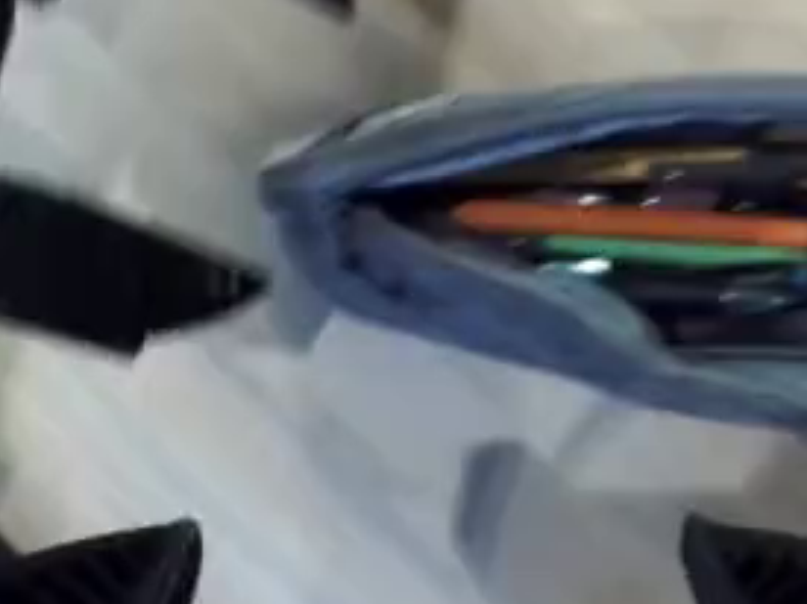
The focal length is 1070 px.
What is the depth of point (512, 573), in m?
0.410
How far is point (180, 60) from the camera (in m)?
0.424
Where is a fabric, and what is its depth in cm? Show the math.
Position in the image: (547, 323)
Endpoints: (615, 390), (655, 82)
Size in the image = √((655 - 615)² + (390 - 82)²) = 311 px
Real size ≈ 9.1 cm
Depth = focal length · real size / size in the image = 1070 · 9.1 / 311 = 31.3 cm
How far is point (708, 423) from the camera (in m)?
0.380
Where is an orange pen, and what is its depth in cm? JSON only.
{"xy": [494, 218], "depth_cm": 33.7}
